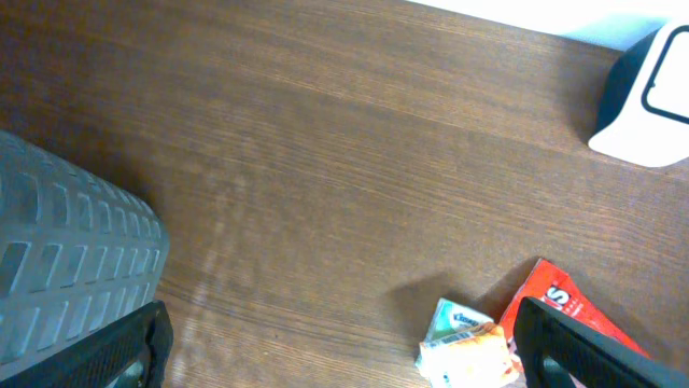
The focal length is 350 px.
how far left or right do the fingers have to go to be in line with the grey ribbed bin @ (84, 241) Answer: 170 millimeters left.
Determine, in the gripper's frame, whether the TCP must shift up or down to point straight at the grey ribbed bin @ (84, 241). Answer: Down.
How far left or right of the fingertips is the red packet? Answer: 215 millimeters right.
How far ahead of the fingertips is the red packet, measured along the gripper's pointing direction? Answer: 216 millimeters.
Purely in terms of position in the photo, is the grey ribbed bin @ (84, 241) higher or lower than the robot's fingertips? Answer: Higher.
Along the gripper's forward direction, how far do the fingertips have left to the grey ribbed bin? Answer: 118 millimeters.
